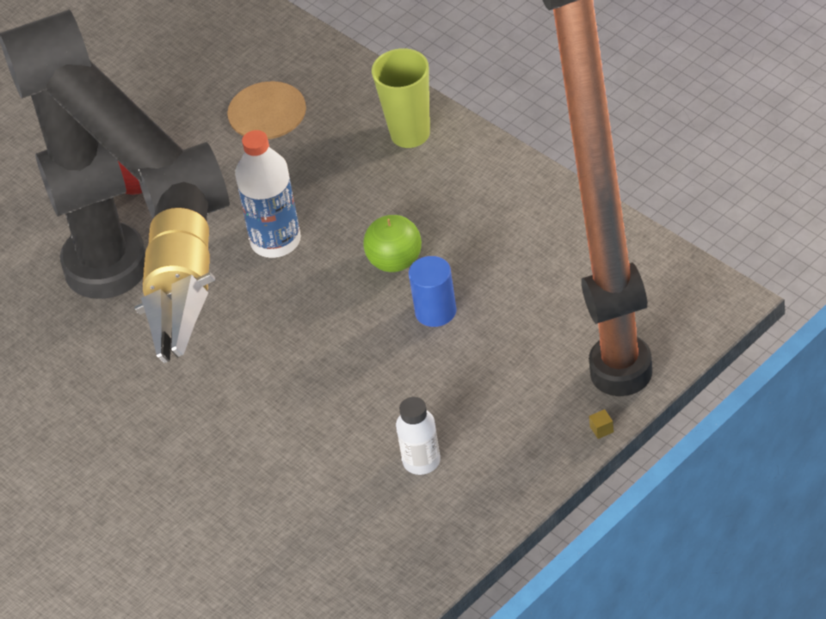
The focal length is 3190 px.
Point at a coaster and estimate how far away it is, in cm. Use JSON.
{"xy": [267, 109], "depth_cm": 404.6}
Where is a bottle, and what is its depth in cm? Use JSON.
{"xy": [417, 437], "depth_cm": 358.8}
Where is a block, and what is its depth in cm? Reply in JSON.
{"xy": [601, 424], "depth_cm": 363.2}
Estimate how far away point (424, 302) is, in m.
3.750
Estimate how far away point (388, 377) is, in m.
3.738
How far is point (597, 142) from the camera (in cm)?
342.8
